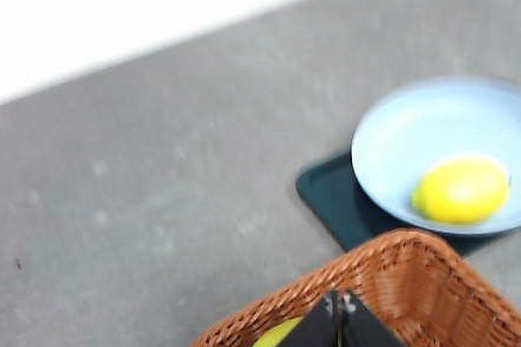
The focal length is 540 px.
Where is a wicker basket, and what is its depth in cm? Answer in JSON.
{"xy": [410, 278], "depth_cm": 40.0}
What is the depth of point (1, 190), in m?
0.559
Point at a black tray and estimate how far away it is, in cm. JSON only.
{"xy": [328, 189], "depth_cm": 52.2}
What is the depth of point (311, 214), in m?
0.504
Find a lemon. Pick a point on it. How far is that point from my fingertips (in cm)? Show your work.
Where the fingertips would meet: at (339, 308), depth ≈ 13.3 cm
Lemon: at (466, 187), depth ≈ 44.8 cm
Ahead = object depth − fingertip depth = 44.8 − 13.3 = 31.5 cm
Right of the fingertips ≈ 10.6 cm
Down from the fingertips ≈ -3.7 cm
Straight-line distance = √(ahead² + right² + down²) = √(31.5² + 10.6² + (-3.7)²) = 33.4 cm
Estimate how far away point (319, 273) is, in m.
0.374
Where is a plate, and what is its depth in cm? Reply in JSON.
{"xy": [427, 121], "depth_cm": 58.0}
